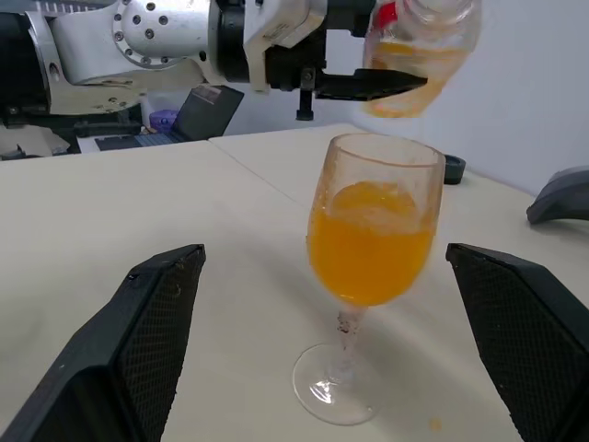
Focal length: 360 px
Q1. What's the drink at pixel (x=369, y=239)'s width (inches)? Digits only.
A1. 2.5

Q2. Is it the bottle or the drink at pixel (x=369, y=239) that's closer to the camera?
A2. drink

